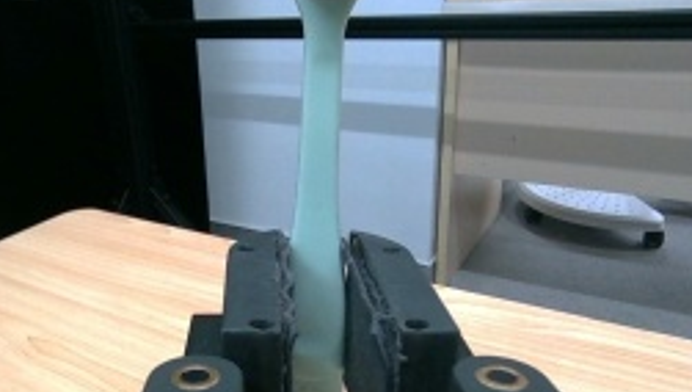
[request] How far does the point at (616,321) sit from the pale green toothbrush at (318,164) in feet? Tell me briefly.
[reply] 5.1 ft or so.
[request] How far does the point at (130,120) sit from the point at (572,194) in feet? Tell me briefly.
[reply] 4.5 ft or so.
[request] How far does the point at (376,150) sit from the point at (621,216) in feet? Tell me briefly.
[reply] 2.7 ft or so.
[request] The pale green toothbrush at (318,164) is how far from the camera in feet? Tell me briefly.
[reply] Approximately 0.3 ft.
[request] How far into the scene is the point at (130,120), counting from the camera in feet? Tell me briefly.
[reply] Around 4.8 ft.
